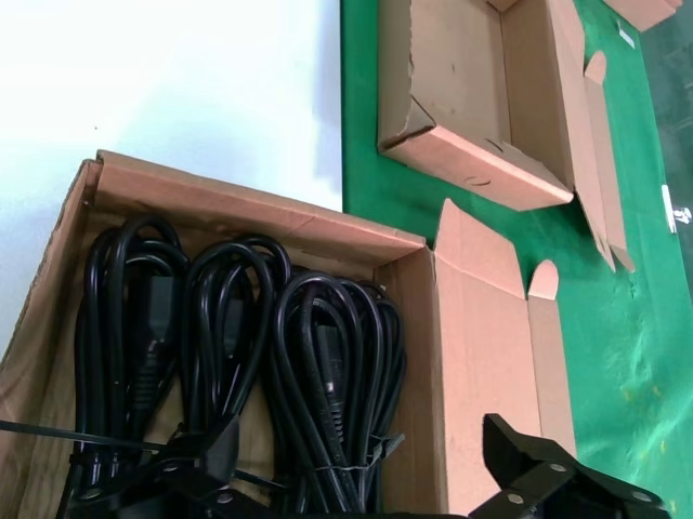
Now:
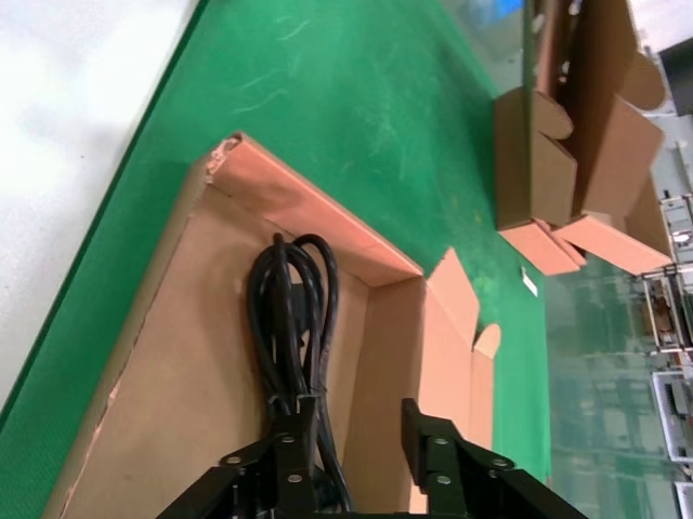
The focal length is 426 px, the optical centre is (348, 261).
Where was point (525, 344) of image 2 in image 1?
[629, 84]
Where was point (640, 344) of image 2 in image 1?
out of view
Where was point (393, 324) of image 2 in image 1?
[526, 25]
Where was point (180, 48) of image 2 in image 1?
out of view
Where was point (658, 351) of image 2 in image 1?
out of view
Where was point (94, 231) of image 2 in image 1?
out of view
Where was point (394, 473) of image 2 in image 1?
[550, 102]
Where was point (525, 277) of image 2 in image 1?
[621, 31]
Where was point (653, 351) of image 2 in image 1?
out of view
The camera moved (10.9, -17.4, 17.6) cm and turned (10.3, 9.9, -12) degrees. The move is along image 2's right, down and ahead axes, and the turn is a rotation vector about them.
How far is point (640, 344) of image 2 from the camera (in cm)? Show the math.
Match in image 1: out of view, so can't triangulate
Depth ≈ 390.6 cm
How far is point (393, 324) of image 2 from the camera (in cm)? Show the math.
Match in image 1: (526, 25)
Lens distortion: small
Without the rotation = (526, 25) rotated by (-10.3, -9.9, 12) degrees = (467, 156)
Shift in y = 156 - 324 = -168 px
Pixels from centre = 156 - 261 = -105 px
Depth = (focal length × move down - pixels from centre × move ahead) / shift = (426 × (-17.4) - (-105) × 17.6) / (-168) = (-7412.4 - (-1848)) / (-168) = -5564.4 / (-168) = 33.1 cm
